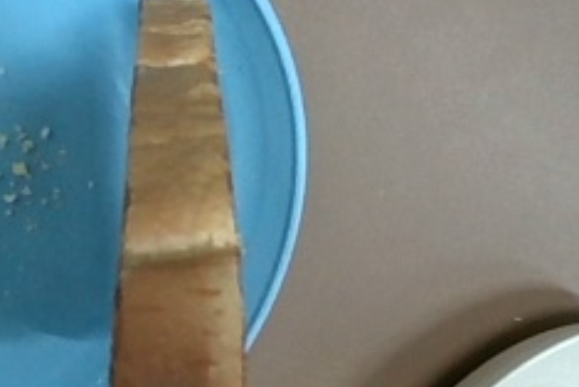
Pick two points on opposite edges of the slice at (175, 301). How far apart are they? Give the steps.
True span ≈ 1.8 cm
Endpoints: (117, 301), (242, 301)
Span in pixels = 242 − 117 = 125 px
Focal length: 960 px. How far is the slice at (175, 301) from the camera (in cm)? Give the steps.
Depth = focal length × true span ÷ span in pixels = 960 × 1.8 ÷ 125 = 13.8 cm
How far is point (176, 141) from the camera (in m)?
0.167
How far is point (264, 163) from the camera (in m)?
0.275
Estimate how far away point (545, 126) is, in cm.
36.1
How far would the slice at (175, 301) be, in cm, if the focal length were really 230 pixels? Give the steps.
Depth = focal length × true span ÷ span in pixels = 230 × 1.8 ÷ 125 = 3.3 cm
